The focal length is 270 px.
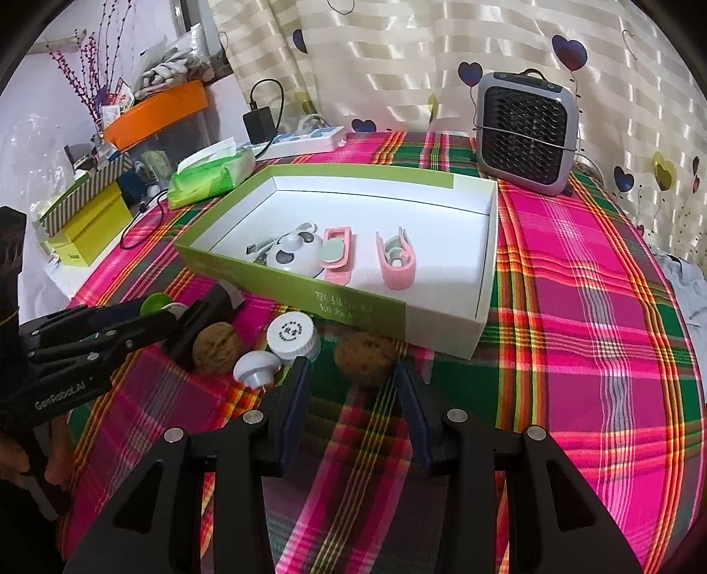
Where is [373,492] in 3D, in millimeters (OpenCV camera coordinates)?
(9, 87, 97)

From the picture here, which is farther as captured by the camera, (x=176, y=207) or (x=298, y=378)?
(x=176, y=207)

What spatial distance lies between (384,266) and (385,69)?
39.2cm

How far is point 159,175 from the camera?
43.6cm

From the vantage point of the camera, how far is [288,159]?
1.290 ft

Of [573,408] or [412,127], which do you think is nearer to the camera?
[573,408]

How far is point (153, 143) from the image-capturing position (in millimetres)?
379

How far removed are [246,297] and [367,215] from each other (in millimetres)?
124

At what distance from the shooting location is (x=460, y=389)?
0.404 ft

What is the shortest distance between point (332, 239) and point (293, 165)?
0.464ft

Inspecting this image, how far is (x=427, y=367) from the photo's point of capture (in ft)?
0.443

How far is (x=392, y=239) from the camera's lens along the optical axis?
0.183m

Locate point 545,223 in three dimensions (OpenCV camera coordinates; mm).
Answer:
(181, -69, 203)

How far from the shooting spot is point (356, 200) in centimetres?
25.3

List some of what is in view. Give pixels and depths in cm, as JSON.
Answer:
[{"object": "walnut", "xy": [217, 347], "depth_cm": 13.4}]

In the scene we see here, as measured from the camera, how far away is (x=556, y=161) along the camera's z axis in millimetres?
196

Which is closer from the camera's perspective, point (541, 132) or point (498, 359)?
point (498, 359)

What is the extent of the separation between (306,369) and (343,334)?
49mm
